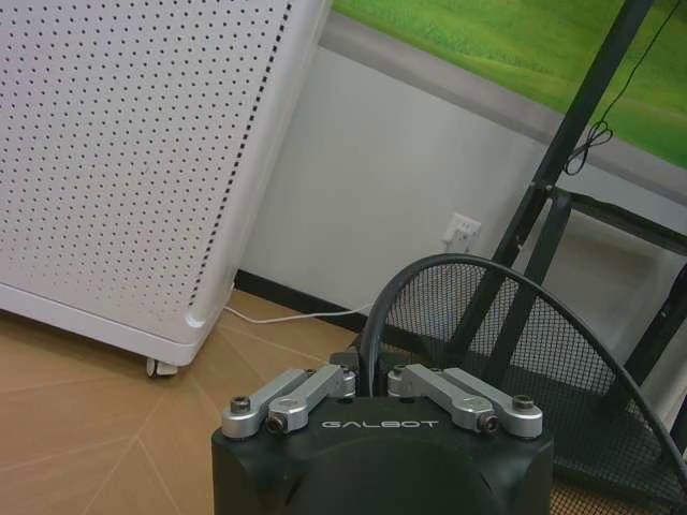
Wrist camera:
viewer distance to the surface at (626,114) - 42.7 inches
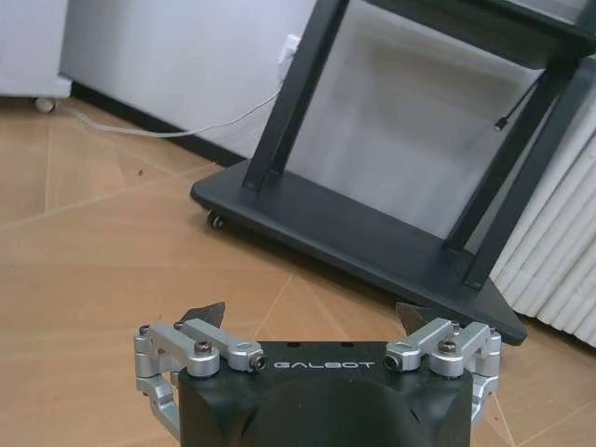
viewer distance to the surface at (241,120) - 43.3 inches
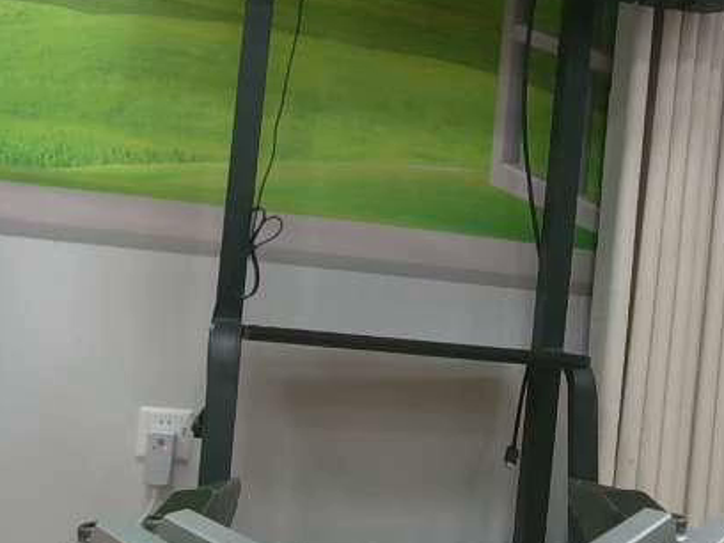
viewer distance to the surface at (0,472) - 42.1 inches
